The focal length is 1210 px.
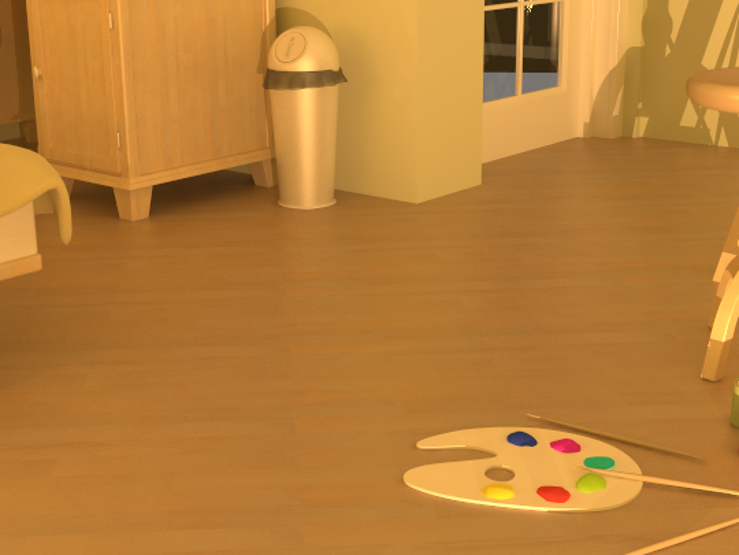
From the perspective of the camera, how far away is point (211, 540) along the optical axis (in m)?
1.74

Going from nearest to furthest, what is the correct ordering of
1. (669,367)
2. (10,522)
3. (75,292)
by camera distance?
(10,522), (669,367), (75,292)

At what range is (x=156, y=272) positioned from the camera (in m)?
3.03

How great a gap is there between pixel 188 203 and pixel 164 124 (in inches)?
11.1

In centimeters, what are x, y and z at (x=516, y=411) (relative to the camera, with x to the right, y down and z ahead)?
(26, 24, 218)

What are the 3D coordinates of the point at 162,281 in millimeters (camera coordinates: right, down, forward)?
(-508, 10, 2955)

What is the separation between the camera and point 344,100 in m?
3.80

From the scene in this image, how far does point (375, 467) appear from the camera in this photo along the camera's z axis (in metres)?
1.96

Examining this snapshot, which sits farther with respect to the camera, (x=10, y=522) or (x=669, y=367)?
(x=669, y=367)

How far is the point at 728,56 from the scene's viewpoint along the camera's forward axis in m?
4.44

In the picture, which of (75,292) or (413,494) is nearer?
(413,494)

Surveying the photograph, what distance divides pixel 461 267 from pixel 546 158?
143cm

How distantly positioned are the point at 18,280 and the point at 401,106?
4.25ft

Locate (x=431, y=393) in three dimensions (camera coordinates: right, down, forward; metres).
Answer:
(0.11, 0.22, 2.26)

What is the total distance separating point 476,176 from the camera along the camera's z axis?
3.93m

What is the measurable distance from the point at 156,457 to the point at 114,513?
0.65 feet

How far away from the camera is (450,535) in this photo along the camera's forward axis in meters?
1.75

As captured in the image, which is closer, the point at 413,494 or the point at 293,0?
the point at 413,494

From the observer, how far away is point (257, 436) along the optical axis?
6.83 feet

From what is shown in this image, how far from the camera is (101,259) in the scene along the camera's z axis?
10.3 ft

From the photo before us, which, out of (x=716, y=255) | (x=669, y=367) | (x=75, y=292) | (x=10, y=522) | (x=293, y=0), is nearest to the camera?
(x=10, y=522)

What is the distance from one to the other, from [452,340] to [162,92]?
1453 millimetres

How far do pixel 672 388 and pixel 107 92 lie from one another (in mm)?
1914
